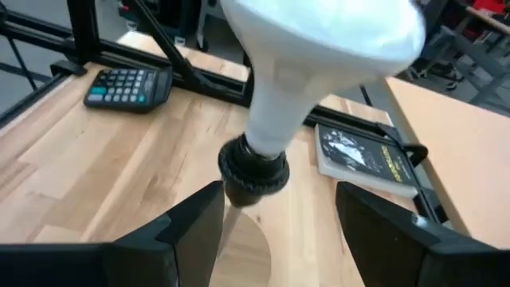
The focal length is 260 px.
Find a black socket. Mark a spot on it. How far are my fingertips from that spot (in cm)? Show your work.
Where the fingertips would meet: at (281, 188), depth ≈ 10.9 cm
Black socket: at (254, 169), depth ≈ 17.0 cm
Forward = object depth − fingertip depth = 17.0 − 10.9 = 6.1 cm
Right of the fingertips ≈ -1.2 cm
Down from the fingertips ≈ -0.2 cm
Distance = √(forward² + right² + down²) = √(6.1² + (-1.2)² + (-0.2)²) = 6.2 cm
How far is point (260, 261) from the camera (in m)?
0.32
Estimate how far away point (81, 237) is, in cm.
30.4
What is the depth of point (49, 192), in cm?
32.9
